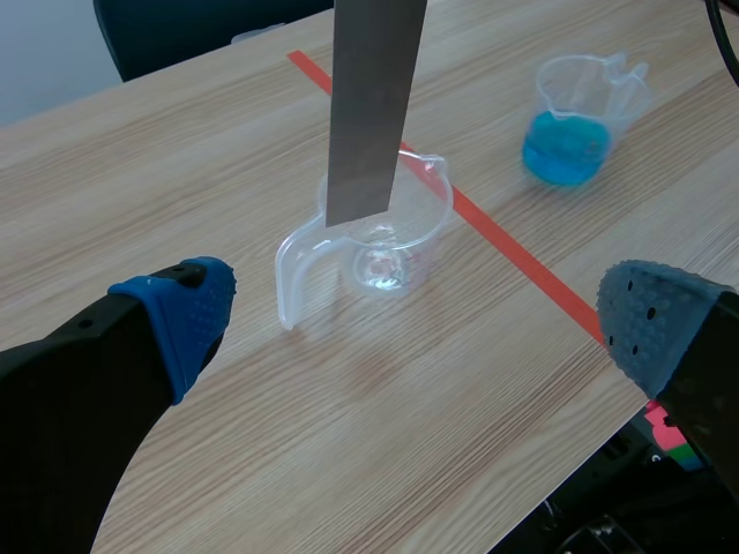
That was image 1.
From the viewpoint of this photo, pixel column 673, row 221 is 40.5 cm away.
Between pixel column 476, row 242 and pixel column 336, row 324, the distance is 14.1 cm.
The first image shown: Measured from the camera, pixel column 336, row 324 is 34.8 cm away.
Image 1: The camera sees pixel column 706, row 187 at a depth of 42.8 cm.
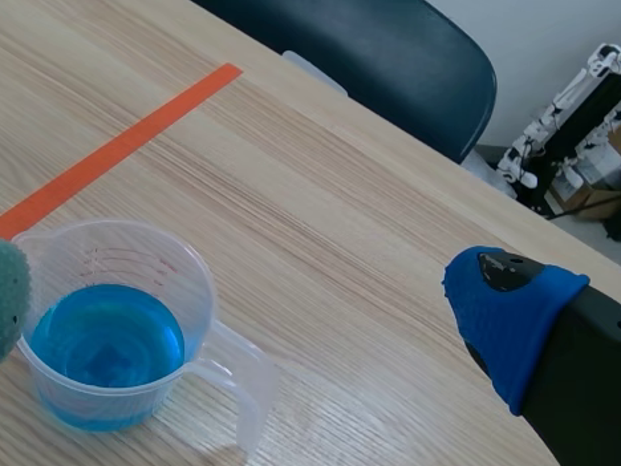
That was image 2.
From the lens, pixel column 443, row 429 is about 34.8 cm away.
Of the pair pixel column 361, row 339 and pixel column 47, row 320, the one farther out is pixel column 361, row 339.
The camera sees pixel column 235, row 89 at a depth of 49.6 cm.
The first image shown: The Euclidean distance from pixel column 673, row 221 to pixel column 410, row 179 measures 25.6 cm.
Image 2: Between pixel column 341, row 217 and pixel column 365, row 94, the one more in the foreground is pixel column 341, row 217.
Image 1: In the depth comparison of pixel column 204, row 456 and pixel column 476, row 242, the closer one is pixel column 204, row 456.
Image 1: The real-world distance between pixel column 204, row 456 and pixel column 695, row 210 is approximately 45.9 cm.
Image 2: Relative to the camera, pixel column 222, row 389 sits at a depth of 30.8 cm.
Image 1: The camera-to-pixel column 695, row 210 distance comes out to 41.2 cm.
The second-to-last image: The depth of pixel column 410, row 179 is 32.9 cm.
